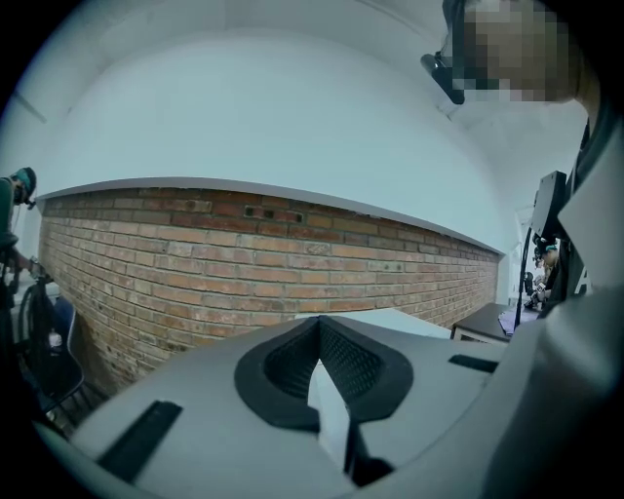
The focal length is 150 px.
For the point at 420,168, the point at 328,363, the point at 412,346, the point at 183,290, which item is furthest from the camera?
the point at 420,168

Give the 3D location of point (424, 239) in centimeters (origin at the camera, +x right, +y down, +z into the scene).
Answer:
(68.6, -5.0, 78.7)

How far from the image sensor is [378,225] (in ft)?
2.271

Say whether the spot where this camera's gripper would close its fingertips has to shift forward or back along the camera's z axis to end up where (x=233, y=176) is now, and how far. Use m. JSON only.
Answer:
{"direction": "forward", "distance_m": 0.287}

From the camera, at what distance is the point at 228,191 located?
1.710 feet

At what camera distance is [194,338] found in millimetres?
438

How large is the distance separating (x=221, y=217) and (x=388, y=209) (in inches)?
25.84

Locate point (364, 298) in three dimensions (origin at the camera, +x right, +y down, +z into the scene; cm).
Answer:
(23.3, 23.8, 64.1)

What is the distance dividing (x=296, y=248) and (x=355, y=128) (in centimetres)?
59.6

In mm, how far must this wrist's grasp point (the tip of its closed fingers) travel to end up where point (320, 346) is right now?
24

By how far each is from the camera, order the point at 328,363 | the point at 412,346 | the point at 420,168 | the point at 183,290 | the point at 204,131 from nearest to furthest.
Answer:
the point at 412,346 < the point at 328,363 < the point at 204,131 < the point at 183,290 < the point at 420,168

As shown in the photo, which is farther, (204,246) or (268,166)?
(204,246)

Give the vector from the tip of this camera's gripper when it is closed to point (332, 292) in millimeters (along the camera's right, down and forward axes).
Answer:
(73, 139, 493)

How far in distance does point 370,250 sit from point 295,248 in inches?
13.88

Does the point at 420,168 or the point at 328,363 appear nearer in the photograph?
the point at 328,363

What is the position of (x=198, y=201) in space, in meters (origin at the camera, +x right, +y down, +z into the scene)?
(-0.460, -0.184, 0.486)

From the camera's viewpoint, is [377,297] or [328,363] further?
[377,297]

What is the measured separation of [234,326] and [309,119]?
870 millimetres

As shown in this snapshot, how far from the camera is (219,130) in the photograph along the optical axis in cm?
38.8

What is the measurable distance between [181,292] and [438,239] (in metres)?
1.437

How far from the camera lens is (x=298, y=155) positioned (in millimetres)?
459

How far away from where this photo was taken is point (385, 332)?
0.250 feet

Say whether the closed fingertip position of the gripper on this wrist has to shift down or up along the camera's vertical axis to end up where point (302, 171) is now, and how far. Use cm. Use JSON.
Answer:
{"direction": "up", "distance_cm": 30.8}

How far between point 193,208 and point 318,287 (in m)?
0.599

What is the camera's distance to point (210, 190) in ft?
1.642

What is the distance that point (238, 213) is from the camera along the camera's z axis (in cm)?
52.7

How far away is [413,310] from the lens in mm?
726
